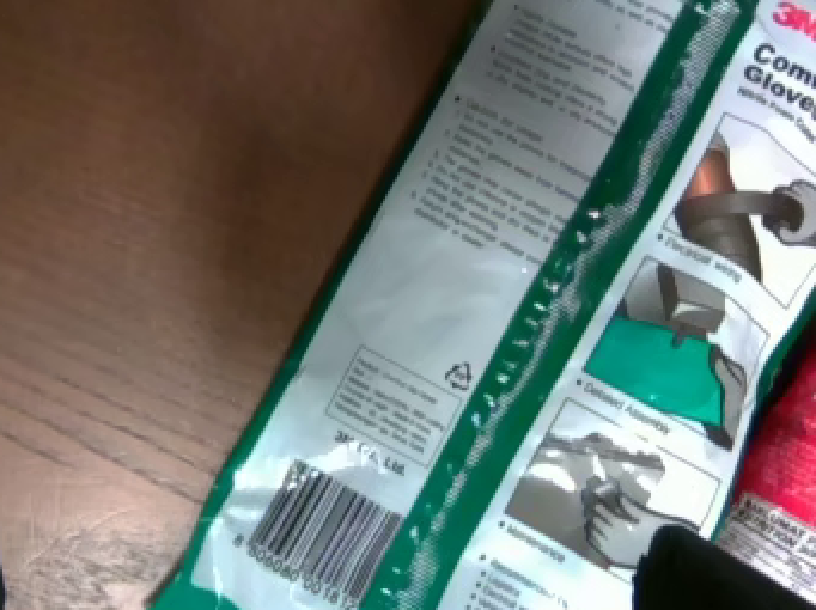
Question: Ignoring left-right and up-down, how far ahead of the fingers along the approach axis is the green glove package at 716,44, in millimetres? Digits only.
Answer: 168

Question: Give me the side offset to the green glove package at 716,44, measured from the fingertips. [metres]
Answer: right: 0.12

